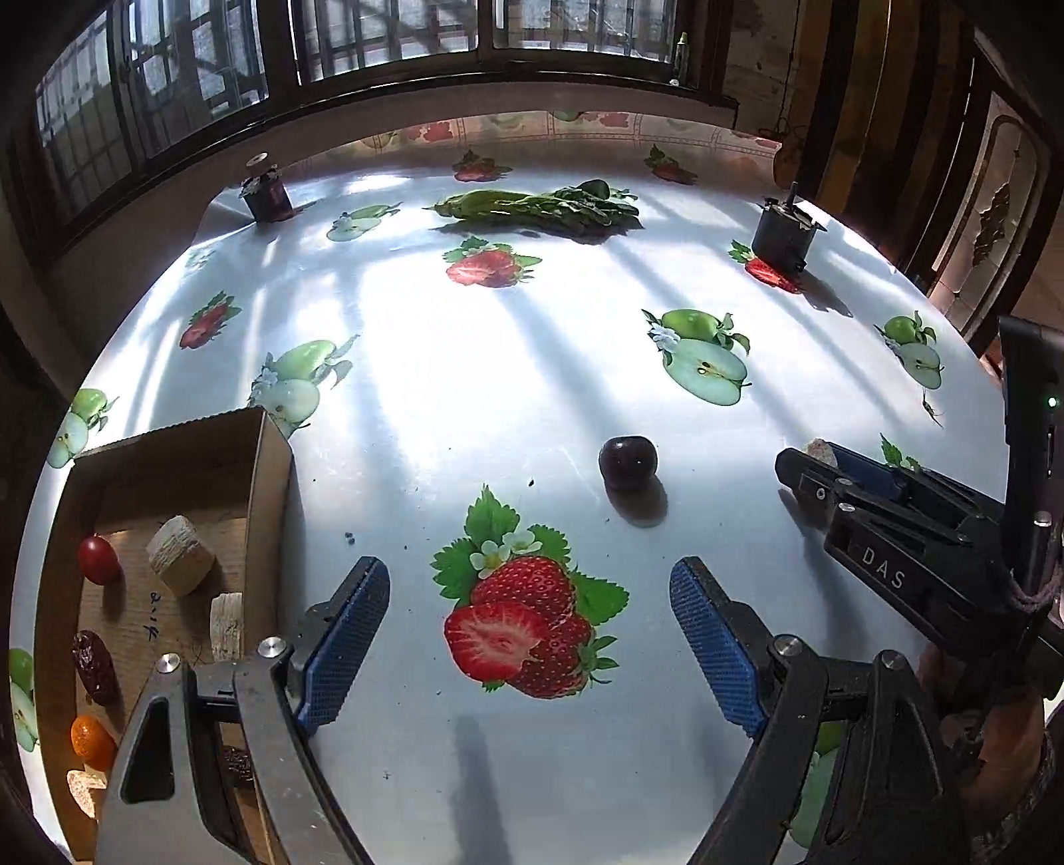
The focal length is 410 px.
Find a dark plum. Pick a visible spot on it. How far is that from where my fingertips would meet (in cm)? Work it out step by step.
Where the fingertips would meet: at (530, 555), depth ≈ 13.1 cm
Dark plum: at (628, 464), depth ≈ 17.6 cm
Ahead = object depth − fingertip depth = 17.6 − 13.1 = 4.5 cm
Right of the fingertips ≈ 4.3 cm
Down from the fingertips ≈ -2.8 cm
Total distance = √(ahead² + right² + down²) = √(4.5² + 4.3² + (-2.8)²) = 6.8 cm
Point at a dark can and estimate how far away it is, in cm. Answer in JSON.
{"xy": [785, 237], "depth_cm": 29.6}
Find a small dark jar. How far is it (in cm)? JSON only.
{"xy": [268, 190], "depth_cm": 37.9}
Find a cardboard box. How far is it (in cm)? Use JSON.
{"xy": [266, 466], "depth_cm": 16.1}
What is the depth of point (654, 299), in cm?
27.7
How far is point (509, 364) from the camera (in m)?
0.234
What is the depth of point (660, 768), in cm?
11.7
